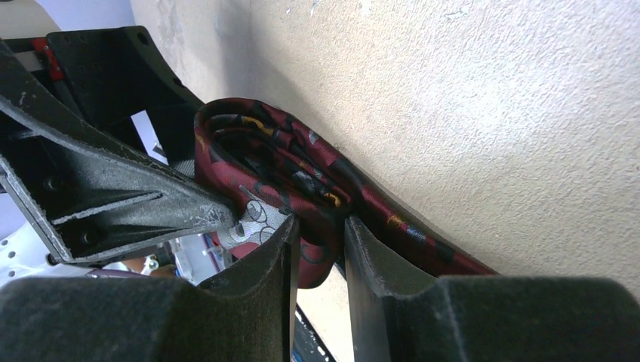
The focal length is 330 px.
To center the gripper on the dark maroon patterned fabric necktie, go left or right? Use a full sentence.
From the hand's current position, the dark maroon patterned fabric necktie is to the left.

What distance along the pointing axis separates the jaws from the dark maroon patterned fabric necktie? Use a full sentence.
Depth-wise, along the approach, the dark maroon patterned fabric necktie lies in front of the fingers by 34 mm.

